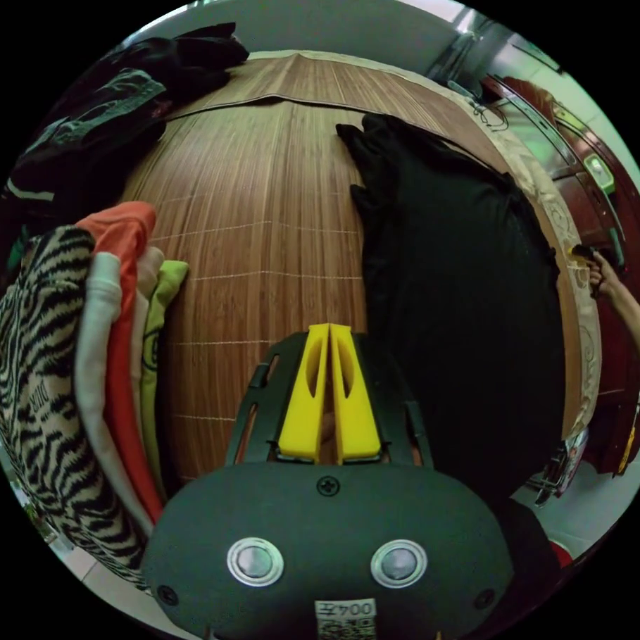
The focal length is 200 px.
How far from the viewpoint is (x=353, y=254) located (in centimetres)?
19.7

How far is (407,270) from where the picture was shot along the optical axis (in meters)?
0.20

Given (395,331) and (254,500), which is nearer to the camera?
(254,500)

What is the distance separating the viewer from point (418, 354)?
17.9 centimetres

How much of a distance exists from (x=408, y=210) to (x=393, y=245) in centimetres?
6.6

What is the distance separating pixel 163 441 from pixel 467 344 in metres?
0.34

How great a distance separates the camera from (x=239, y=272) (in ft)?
0.58

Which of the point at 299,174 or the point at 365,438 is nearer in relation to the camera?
the point at 365,438

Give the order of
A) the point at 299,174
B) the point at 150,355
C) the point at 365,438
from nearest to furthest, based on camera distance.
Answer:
the point at 365,438
the point at 150,355
the point at 299,174

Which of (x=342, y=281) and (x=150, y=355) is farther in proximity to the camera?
(x=342, y=281)

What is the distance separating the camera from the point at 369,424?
6.6 centimetres

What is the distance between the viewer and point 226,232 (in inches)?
7.14

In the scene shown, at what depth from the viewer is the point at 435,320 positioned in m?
0.19

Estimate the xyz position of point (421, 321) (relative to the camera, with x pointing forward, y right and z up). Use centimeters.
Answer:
(18.6, 10.3, 0.0)

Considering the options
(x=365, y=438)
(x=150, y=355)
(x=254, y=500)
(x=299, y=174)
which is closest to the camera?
(x=254, y=500)

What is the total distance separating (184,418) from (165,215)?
0.23 meters

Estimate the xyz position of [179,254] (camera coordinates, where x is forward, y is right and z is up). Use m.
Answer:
(0.172, -0.147, 0.070)

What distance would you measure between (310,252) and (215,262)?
0.09 m

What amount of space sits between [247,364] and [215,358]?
3.1 cm

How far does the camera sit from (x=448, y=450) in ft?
0.53

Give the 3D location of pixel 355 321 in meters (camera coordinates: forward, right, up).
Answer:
(0.185, 0.033, -0.001)

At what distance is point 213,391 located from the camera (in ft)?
0.51

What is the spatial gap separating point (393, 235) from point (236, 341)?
20.0 centimetres
